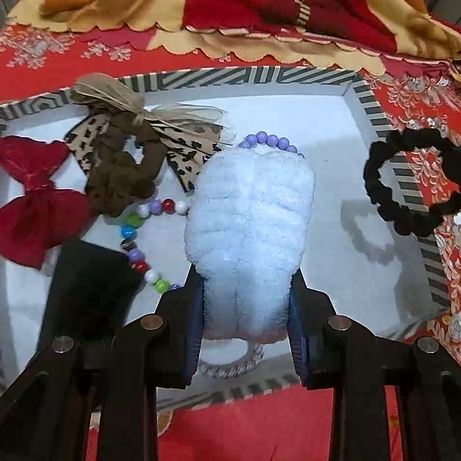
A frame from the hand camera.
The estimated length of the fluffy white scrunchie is seven centimetres.
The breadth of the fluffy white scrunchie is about four centimetres.
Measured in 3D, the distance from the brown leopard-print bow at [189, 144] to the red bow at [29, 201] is twelve centimetres.
